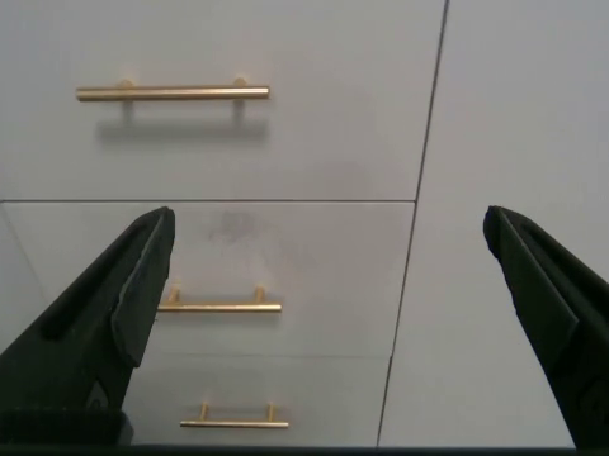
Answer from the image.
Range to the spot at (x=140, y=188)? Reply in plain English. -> Roughly 38.8 cm.
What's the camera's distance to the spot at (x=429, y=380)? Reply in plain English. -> The depth is 59.4 cm.
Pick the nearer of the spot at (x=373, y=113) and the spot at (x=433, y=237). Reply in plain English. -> The spot at (x=373, y=113), by the look of it.
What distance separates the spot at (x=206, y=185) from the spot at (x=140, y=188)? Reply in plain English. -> I get 6.3 cm.
